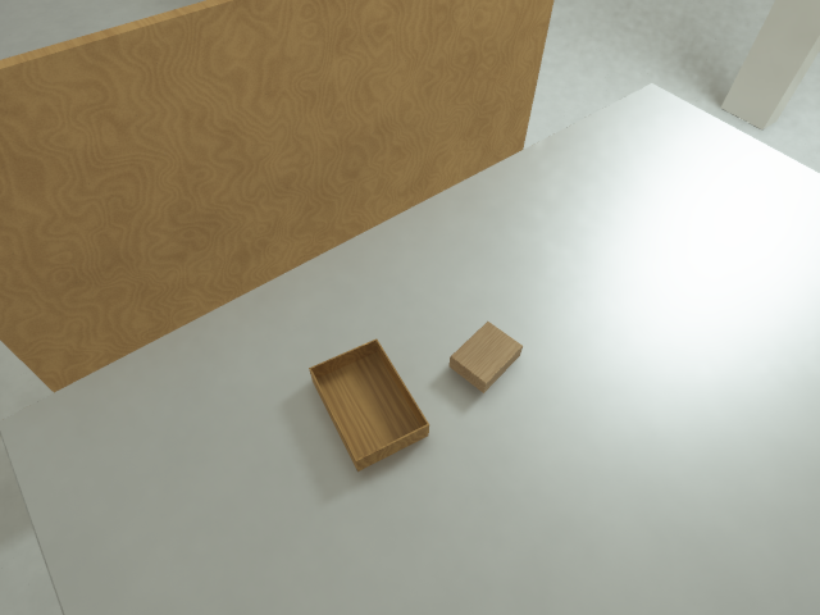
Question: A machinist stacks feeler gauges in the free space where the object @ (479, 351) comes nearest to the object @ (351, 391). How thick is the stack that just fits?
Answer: ~6.1 centimetres

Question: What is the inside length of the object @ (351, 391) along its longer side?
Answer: ~11.4 centimetres

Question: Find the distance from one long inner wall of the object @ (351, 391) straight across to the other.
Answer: ~7.7 centimetres

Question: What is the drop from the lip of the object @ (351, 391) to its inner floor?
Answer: ~2.4 centimetres

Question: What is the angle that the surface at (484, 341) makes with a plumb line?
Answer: ~90 deg

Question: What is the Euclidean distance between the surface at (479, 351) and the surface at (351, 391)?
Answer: ~14.6 centimetres

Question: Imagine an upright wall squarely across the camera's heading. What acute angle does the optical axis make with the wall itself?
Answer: ~37 deg

